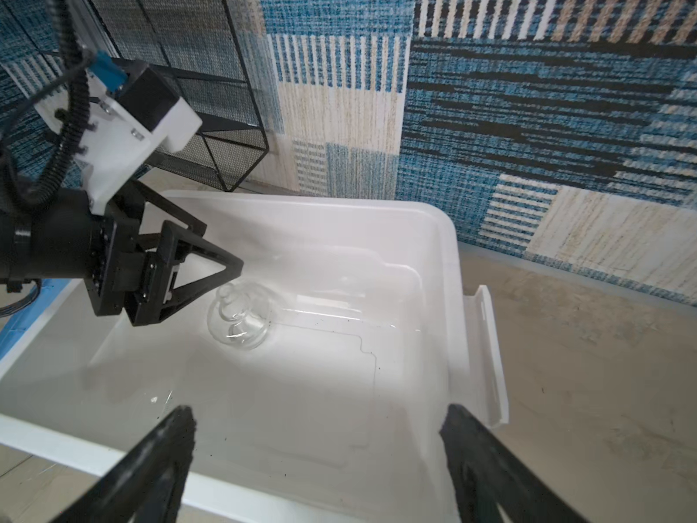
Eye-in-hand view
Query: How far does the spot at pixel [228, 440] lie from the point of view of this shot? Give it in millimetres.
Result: 309 millimetres
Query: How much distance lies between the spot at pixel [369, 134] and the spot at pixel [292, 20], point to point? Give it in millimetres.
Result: 178 millimetres
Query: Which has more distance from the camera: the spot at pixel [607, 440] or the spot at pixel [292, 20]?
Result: the spot at pixel [292, 20]
